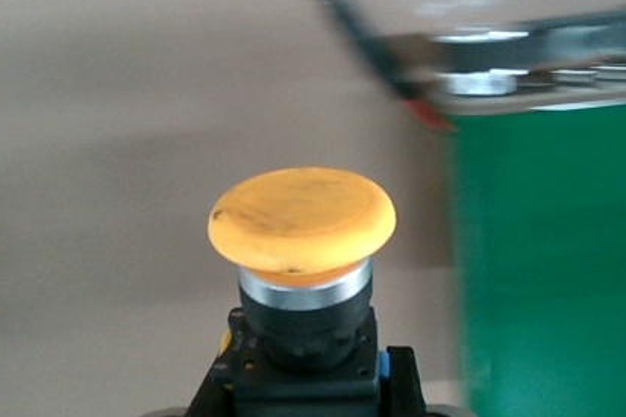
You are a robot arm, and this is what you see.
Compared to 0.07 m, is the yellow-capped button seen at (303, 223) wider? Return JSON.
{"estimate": false}
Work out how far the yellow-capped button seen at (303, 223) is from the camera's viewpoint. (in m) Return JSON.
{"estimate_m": 0.116}
